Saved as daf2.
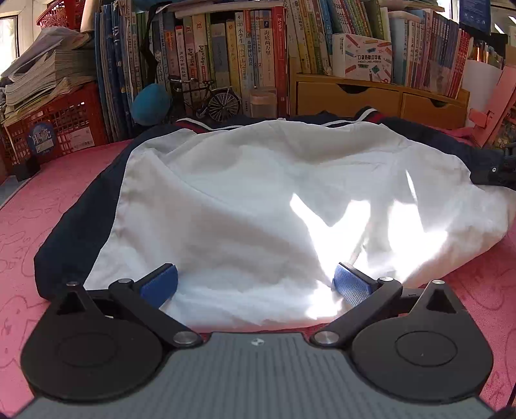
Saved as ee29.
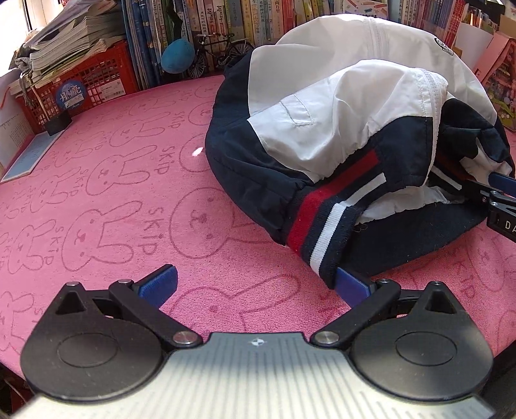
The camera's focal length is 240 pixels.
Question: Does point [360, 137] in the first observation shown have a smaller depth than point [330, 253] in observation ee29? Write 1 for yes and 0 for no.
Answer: 0

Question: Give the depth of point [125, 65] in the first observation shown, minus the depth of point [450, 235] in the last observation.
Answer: 18.3 cm

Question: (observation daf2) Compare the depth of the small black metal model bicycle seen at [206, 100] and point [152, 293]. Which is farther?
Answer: The small black metal model bicycle seen at [206, 100]

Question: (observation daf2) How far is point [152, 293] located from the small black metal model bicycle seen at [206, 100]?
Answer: 40.8 cm

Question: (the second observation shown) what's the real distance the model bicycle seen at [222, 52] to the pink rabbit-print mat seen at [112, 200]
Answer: 40.8 cm

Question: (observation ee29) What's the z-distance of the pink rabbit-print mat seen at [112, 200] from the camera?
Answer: 23.6 cm

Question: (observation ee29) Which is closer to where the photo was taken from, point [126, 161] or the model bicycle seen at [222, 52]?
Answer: Point [126, 161]

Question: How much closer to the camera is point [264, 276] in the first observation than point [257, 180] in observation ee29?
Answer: 2.9 cm

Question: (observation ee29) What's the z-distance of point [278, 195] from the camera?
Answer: 16.6 cm

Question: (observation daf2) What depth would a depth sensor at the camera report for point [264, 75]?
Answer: 41.7 cm

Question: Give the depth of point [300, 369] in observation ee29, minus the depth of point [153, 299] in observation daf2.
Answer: -5.2 cm

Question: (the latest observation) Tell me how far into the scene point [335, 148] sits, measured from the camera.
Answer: 17.3 cm

